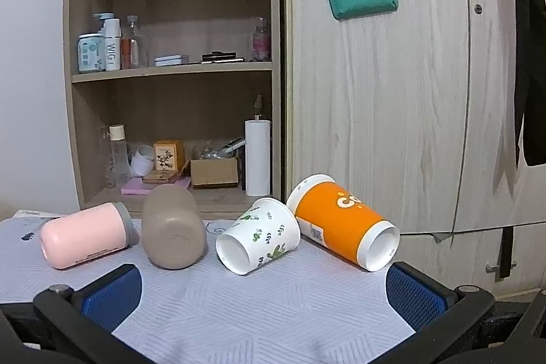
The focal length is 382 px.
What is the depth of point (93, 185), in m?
0.910
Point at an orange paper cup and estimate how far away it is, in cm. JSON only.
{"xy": [342, 228], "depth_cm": 43.3}
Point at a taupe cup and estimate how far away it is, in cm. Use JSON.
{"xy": [173, 231], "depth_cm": 40.8}
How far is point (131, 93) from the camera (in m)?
1.045
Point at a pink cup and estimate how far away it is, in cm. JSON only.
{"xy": [88, 241], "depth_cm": 42.1}
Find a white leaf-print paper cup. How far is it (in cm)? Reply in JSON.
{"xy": [257, 236], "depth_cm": 41.2}
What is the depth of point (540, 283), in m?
0.863
